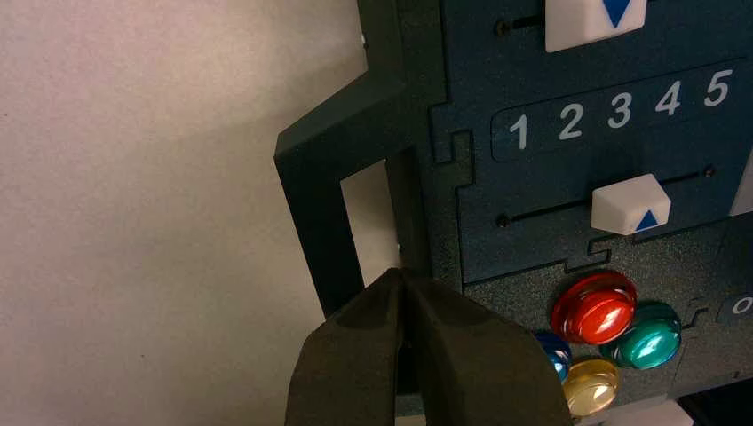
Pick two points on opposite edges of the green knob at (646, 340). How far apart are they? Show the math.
Physical span ~ 3.0 cm
Edges: (622, 367), (674, 311)
Span in pixels = sqrt((674 - 622)**2 + (367 - 311)**2) = 76 px
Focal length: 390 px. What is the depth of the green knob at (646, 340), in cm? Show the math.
Distance = focal length * physical span / span in pixels = 390 * 3.0 / 76 = 15.4 cm
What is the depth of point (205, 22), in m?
0.160
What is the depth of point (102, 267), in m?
0.202
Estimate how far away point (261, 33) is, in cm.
16.4
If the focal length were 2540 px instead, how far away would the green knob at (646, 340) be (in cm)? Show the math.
Distance = focal length * physical span / span in pixels = 2540 * 3.0 / 76 = 100.3 cm
